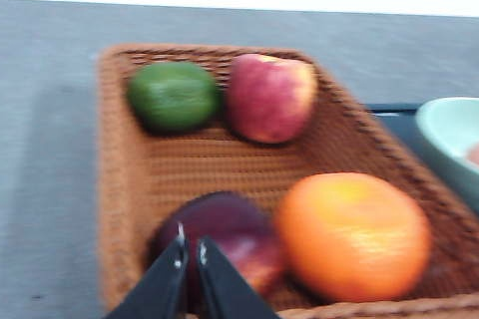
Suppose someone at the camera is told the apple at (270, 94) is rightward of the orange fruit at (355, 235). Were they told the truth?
no
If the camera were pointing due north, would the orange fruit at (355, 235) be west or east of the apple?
east
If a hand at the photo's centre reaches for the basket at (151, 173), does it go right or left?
left
